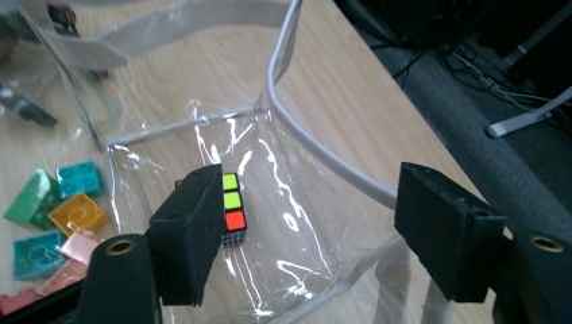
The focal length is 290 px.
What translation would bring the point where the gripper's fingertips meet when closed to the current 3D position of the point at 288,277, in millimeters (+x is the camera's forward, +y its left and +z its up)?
(185, 6, -110)

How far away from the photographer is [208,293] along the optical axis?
0.274 m

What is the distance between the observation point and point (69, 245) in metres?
0.237

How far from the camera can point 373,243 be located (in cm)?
33.7

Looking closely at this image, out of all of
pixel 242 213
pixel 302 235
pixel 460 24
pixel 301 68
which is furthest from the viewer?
pixel 460 24

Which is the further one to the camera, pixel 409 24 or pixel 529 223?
pixel 409 24

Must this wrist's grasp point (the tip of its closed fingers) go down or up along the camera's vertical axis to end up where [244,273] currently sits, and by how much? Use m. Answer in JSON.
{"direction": "down", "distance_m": 0.103}

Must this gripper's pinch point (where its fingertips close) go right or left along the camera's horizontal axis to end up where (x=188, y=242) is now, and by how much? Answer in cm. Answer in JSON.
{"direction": "left", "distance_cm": 3.1}

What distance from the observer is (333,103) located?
42.4 cm

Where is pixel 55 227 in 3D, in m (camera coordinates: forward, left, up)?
(0.260, 0.205, -0.058)

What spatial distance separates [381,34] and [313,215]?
154.0cm

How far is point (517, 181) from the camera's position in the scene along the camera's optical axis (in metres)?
1.338

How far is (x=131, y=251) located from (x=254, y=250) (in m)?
0.251

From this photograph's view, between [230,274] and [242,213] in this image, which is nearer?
[242,213]

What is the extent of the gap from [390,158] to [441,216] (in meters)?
0.343

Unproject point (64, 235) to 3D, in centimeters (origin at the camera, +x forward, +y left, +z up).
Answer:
(25.2, 19.2, -6.4)

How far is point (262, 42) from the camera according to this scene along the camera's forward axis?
1.472 ft

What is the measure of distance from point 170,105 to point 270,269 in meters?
0.227

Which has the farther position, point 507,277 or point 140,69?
point 140,69

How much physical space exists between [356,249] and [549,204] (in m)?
1.491

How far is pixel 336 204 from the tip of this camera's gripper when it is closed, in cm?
24.6

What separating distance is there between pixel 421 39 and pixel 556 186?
3.155 feet

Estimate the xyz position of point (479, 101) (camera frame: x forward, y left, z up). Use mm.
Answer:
(1546, -1028, 318)

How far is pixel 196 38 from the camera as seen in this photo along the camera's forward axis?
0.421 meters

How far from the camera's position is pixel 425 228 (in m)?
0.082

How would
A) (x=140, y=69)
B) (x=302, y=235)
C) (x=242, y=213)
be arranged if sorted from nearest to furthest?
(x=242, y=213) → (x=302, y=235) → (x=140, y=69)

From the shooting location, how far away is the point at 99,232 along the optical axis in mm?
276
